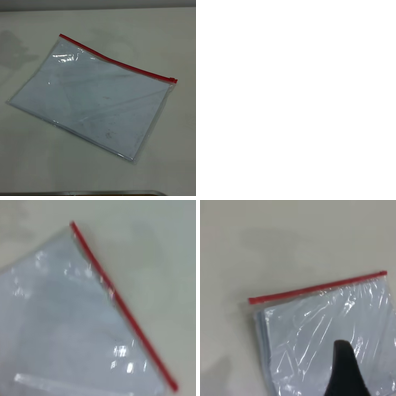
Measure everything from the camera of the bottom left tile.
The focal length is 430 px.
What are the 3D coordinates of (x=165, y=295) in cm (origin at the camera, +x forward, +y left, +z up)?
(69.0, -10.7, 0.3)

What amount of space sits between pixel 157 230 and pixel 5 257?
10.22 inches

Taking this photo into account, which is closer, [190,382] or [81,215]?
[190,382]

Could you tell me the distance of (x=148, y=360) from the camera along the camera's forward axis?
0.655m

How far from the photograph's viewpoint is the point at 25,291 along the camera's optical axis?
28.09 inches

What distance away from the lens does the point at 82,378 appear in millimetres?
655

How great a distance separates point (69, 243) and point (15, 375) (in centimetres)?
23.3

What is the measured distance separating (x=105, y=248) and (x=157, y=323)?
0.159m

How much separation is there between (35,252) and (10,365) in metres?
0.191

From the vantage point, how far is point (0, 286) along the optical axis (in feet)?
2.366

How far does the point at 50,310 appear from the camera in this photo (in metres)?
0.698

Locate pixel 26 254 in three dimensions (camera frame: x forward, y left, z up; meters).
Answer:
(0.738, 0.119, 0.073)

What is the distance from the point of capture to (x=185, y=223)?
28.90 inches

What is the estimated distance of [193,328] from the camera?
66.7 cm

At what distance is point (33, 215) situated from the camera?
76.6 cm

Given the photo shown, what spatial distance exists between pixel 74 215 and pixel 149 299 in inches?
8.00

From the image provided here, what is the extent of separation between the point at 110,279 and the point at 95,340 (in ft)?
0.343

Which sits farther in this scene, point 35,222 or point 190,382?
point 35,222

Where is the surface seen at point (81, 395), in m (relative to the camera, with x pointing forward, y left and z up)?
(0.646, 0.024, -0.143)

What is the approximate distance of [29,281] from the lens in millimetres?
719
